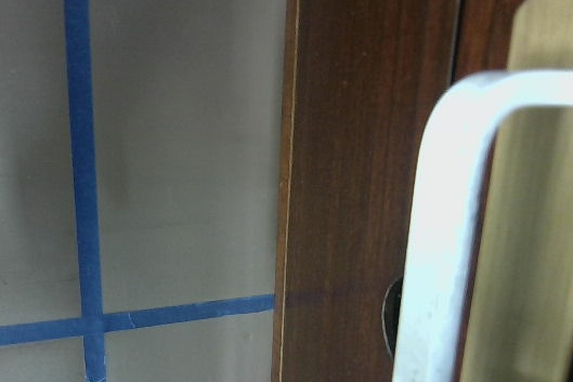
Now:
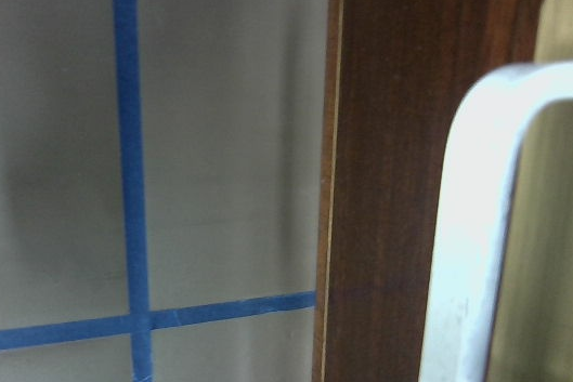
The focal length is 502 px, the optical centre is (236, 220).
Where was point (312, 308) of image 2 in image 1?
[269, 312]
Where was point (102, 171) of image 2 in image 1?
[53, 173]
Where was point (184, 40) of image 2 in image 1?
[137, 42]
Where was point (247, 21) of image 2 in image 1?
[202, 24]
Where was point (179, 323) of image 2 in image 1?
[134, 325]
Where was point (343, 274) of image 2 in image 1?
[298, 278]
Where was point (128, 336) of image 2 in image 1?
[81, 338]
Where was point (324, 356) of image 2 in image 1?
[281, 359]
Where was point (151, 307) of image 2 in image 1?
[104, 310]
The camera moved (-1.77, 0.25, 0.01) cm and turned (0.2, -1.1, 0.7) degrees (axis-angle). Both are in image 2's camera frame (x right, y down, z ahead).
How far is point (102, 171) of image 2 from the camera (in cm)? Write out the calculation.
Match in image 1: (53, 173)
Lens distortion: small
Corrected for the turn = (53, 173) rotated by (-0.2, 1.1, -0.7) degrees = (63, 177)
Shift in x = 63 − 102 = -39 px
Pixels from centre = 63 − 236 = -173 px
Depth = (focal length × move right − pixels from centre × move ahead) / shift = (502 × (-1.77) − (-173) × 0.01) / (-39) = (-888.54 − (-1.73)) / (-39) = -886.81 / (-39) = 22.7 cm
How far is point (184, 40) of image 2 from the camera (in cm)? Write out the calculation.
Match in image 1: (137, 42)
Lens distortion: small
Corrected for the turn = (137, 42) rotated by (-0.2, 1.1, -0.7) degrees = (145, 46)
Shift in x = 145 − 184 = -39 px
Pixels from centre = 145 − 236 = -91 px
Depth = (focal length × move right − pixels from centre × move ahead) / shift = (502 × (-1.77) − (-91) × 0.01) / (-39) = (-888.54 − (-0.91)) / (-39) = -887.63 / (-39) = 22.8 cm
